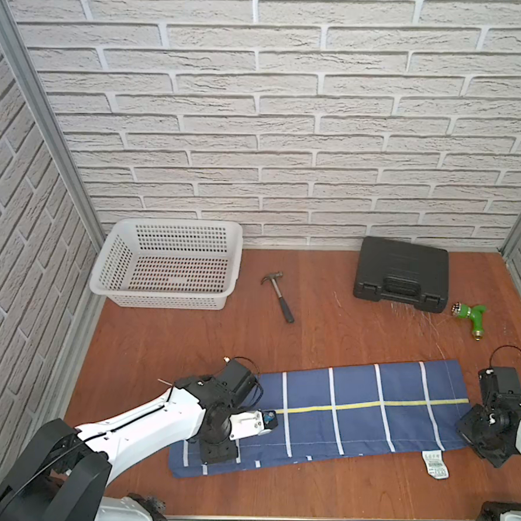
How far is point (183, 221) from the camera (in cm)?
117.5
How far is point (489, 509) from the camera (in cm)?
68.8
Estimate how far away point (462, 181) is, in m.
1.10
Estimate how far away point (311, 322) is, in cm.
107.7
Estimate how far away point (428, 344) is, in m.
1.04
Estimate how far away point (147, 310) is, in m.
1.09
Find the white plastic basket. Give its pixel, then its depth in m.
(153, 262), 1.190 m
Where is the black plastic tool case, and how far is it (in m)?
(391, 272), 1.114 m
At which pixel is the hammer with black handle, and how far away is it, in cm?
(273, 277), 115.0 cm
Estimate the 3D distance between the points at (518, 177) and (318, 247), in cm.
55.3
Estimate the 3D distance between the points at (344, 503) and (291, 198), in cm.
74.1
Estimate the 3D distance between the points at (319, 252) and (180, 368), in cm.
51.4
